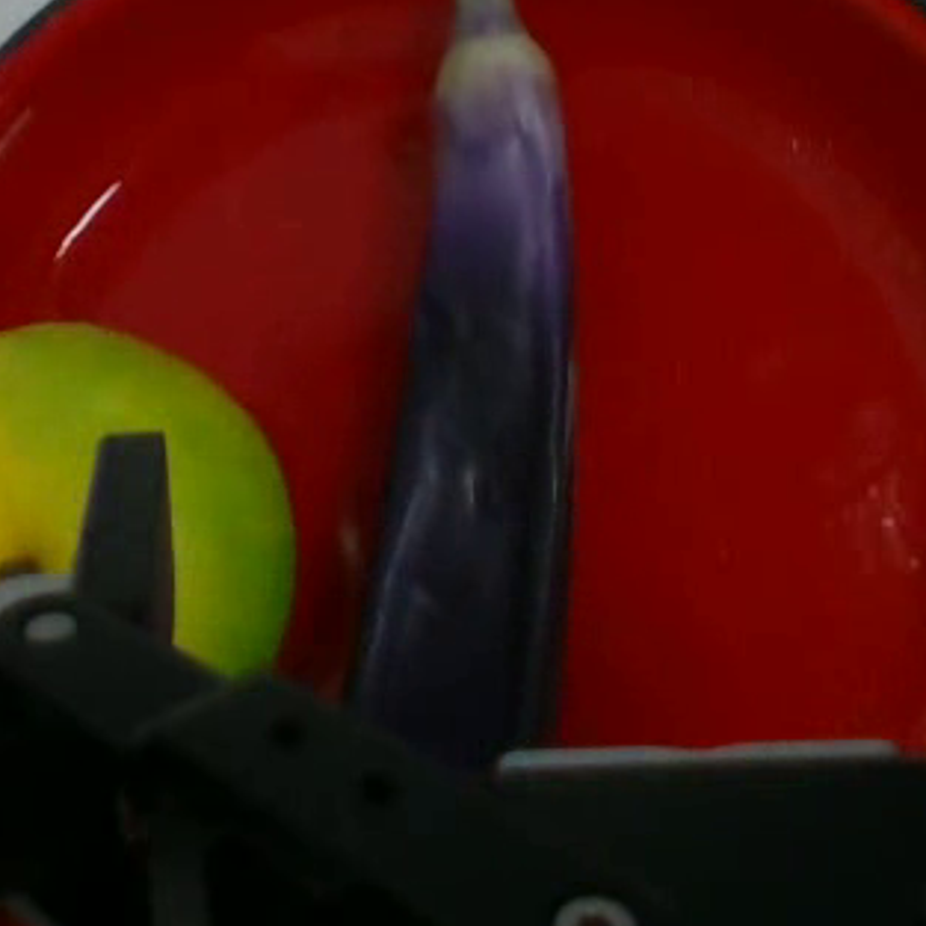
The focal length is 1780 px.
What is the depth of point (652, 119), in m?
0.358
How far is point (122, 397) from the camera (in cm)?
31.0
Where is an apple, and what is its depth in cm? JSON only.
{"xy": [16, 504], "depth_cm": 29.7}
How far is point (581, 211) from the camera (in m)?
0.359
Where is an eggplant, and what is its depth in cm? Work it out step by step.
Pixel: (480, 415)
Endpoints: (410, 349), (568, 371)
Span in the image = √((568 − 410)² + (371 − 349)²) = 160 px
Actual span ≈ 3.0 cm
Distance from the camera = focal length × actual span / span in the image = 1780 × 3.0 / 160 = 33.4 cm
